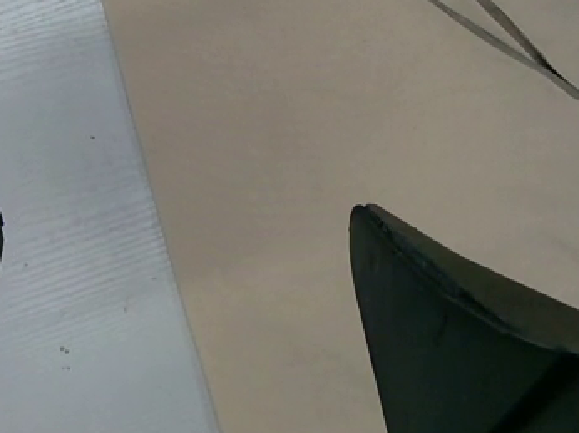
Measured along the approach axis, the fingertips are short of the tweezers at (534,59) by 191 millimetres.
From the hand's current position, the tweezers at (534,59) is to the right.
